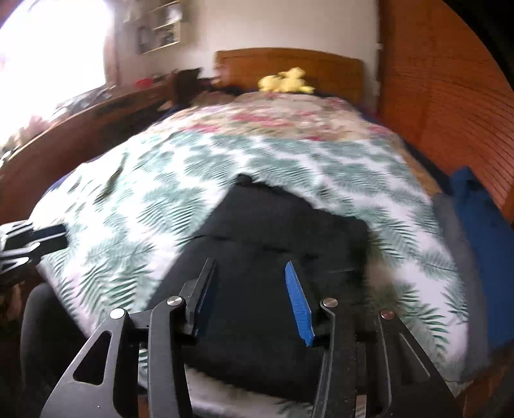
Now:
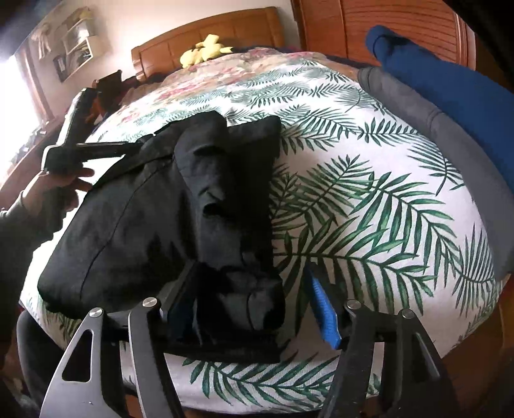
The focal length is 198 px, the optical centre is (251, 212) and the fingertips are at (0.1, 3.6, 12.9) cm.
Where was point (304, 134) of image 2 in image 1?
[381, 244]
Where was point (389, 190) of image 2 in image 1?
[422, 317]
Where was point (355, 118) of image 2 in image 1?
[420, 242]
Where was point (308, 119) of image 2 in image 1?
[386, 228]
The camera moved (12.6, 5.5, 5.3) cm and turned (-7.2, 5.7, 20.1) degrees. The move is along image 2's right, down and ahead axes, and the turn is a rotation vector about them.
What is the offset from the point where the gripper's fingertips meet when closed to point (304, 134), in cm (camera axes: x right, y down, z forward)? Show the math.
In image 1: (381, 244)
Lens distortion: too large to triangulate
Depth by eye ≈ 26.3 cm
Right of the camera ≈ 7.8 cm
Down from the camera ≈ -11.4 cm
Offset = (right, down, depth) - fingertips = (7.8, -11.4, 26.3) - (0.1, 3.6, 12.9) = (7.7, -15.0, 13.4) cm
Between the fingers? no
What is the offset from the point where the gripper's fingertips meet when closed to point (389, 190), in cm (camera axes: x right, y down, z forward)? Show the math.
In image 1: (422, 317)
Lens distortion: too large to triangulate
Depth by eye ≈ 14.6 cm
Right of the camera ≈ 12.5 cm
Down from the camera ≈ -2.0 cm
Offset = (right, down, depth) - fingertips = (12.5, -2.0, 14.6) - (0.1, 3.6, 12.9) = (12.4, -5.6, 1.7) cm
Between the fingers? no
